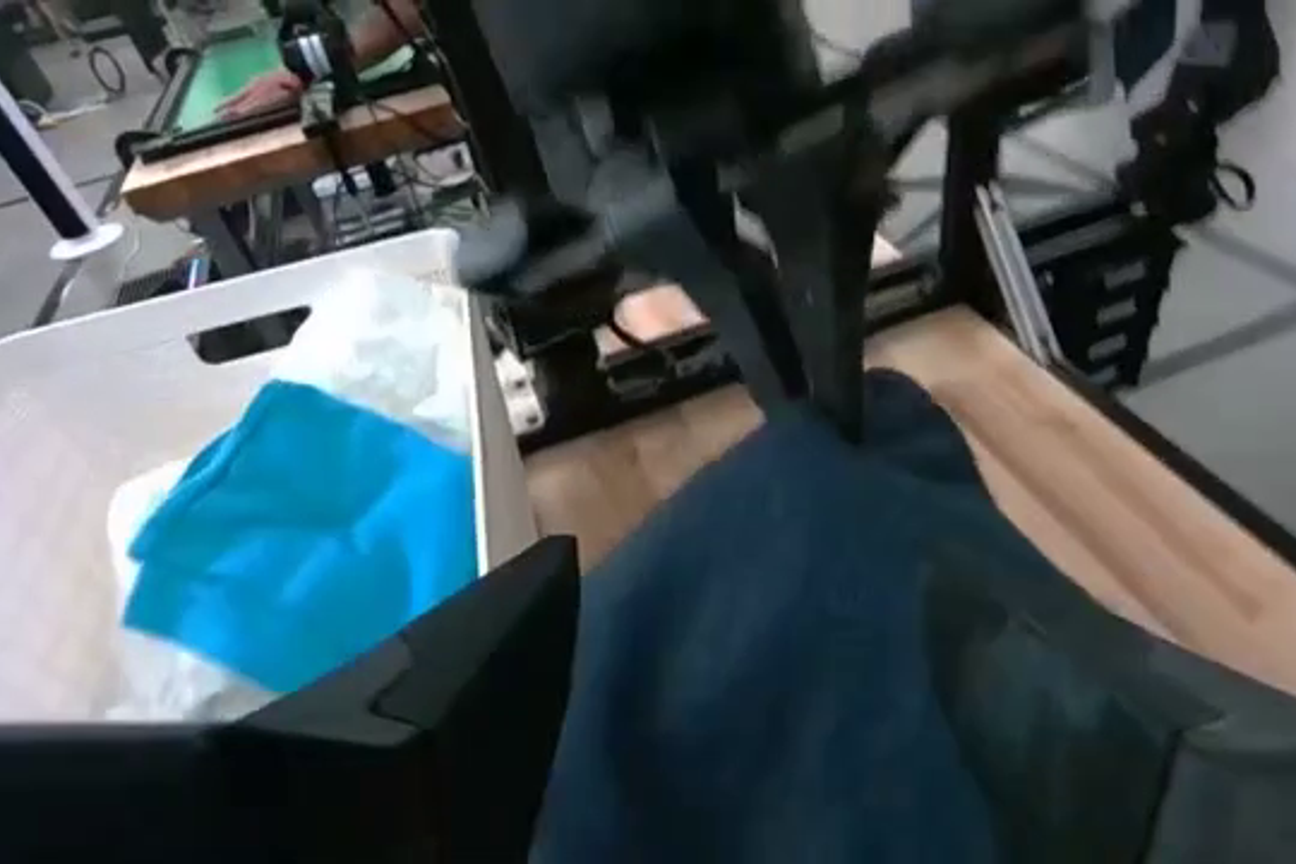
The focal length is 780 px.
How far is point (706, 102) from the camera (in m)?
0.196
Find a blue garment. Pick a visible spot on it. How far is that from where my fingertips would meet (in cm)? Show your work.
Where the fingertips would meet: pixel (760, 575), depth ~ 11.0 cm
Blue garment: pixel (306, 541), depth ~ 38.9 cm
Forward = object depth - fingertip depth = 38.9 - 11.0 = 27.9 cm
Right of the fingertips ~ -20.2 cm
Down from the fingertips ~ 3.2 cm
Straight-line distance = sqrt(forward**2 + right**2 + down**2) = sqrt(27.9**2 + (-20.2)**2 + 3.2**2) = 34.6 cm
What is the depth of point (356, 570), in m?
0.382
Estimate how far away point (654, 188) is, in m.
0.202
